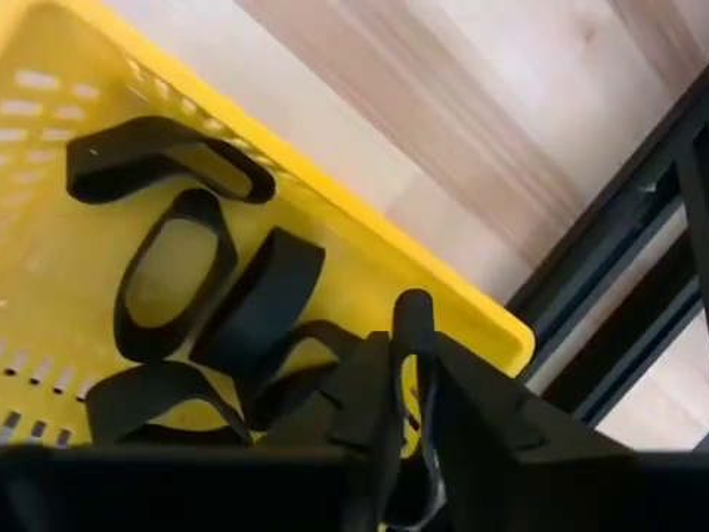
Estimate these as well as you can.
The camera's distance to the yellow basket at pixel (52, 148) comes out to 0.132 m.
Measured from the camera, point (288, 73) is 0.154 m away.
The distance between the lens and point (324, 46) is 0.153 m.
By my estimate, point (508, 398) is 0.071 m from the camera.
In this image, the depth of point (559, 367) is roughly 0.233 m.
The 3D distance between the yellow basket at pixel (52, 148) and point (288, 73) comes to 0.072 m.
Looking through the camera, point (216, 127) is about 0.115 m away.
